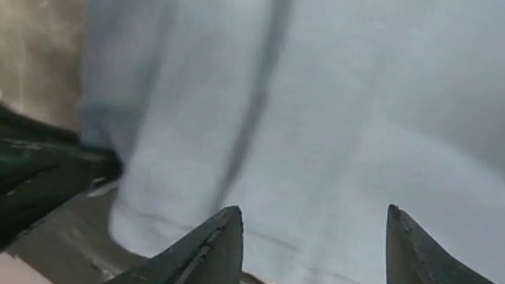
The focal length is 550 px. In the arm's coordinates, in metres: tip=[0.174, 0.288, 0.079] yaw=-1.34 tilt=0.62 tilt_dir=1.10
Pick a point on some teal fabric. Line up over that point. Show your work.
Teal fabric: at (486, 25)
Spot straight below the gripper: (407, 127)
Gap right in the picture ≈ 0.024 m
Gap up in the picture ≈ 0.041 m
Picture right, in the arm's axes = (cos(yaw), sin(yaw)) = (cos(-1.34), sin(-1.34)) = (0.229, -0.973)
Picture up, in the arm's axes = (-sin(yaw), cos(yaw)) = (0.973, 0.229)
Move = gap right × picture right + gap up × picture up = 0.024 × (0.229, -0.973) + 0.041 × (0.973, 0.229) = (0.045, -0.014) m
New position = tip + move = (0.174, 0.288) + (0.045, -0.014) = (0.219, 0.274) m
Distance to move = √(0.045² + (-0.014)²) = 0.047 m
Lined up to begin with (within 0.02 m)? 0.047 ≥ 0.02, so no
